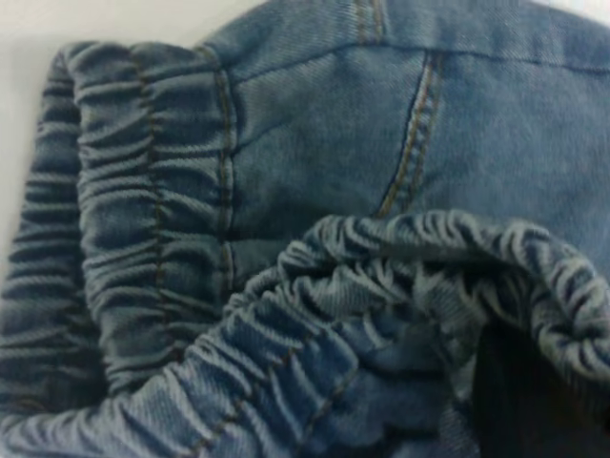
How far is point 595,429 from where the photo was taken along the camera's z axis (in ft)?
0.29

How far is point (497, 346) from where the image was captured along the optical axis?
0.12m

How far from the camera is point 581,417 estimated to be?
0.09 m

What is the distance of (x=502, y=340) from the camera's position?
117mm

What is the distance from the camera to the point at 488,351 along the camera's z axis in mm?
117

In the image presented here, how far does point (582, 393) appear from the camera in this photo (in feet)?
0.32

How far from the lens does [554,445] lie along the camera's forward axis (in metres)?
0.09
